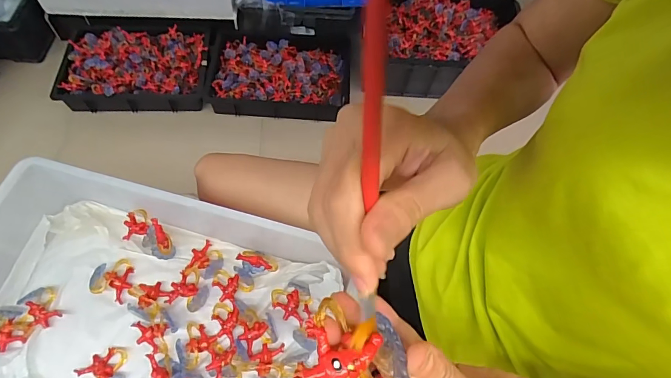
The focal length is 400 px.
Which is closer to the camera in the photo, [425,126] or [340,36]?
[425,126]

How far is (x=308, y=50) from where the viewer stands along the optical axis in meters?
1.397

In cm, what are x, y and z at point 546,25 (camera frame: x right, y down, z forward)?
(16.5, -12.9, 32.1)

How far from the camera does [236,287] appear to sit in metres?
0.564

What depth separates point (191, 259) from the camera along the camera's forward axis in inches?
22.62

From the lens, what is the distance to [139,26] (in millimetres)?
1389

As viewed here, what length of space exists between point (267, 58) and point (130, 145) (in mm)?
524

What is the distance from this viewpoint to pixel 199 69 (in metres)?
1.315

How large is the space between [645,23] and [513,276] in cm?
19.6

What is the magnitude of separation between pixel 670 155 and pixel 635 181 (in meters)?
0.020

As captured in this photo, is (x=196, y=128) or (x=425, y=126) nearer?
(x=425, y=126)

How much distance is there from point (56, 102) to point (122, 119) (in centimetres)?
21.6

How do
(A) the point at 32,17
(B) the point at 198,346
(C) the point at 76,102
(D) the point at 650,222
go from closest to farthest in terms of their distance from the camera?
(D) the point at 650,222
(B) the point at 198,346
(C) the point at 76,102
(A) the point at 32,17

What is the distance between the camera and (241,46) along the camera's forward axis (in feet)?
4.508

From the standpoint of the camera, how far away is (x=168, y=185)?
3.923 feet

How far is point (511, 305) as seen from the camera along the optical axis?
34.2 cm

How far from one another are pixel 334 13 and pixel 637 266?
129.5cm

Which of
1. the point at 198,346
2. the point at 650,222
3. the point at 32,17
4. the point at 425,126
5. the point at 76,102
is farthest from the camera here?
the point at 32,17

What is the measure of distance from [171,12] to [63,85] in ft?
1.472

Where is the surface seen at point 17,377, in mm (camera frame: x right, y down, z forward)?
(-399, 236, 484)

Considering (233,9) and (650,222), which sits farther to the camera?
(233,9)

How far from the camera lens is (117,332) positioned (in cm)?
53.4

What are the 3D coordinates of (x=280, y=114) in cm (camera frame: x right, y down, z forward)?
(-18.4, -24.6, 129.4)
